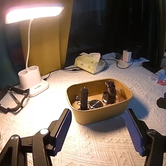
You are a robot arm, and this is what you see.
true width of the tan oval box at (x=99, y=116) (meters) ... 0.173
closer to viewer the lit white desk lamp at (x=33, y=81) vs the tan oval box at (x=99, y=116) ... tan oval box
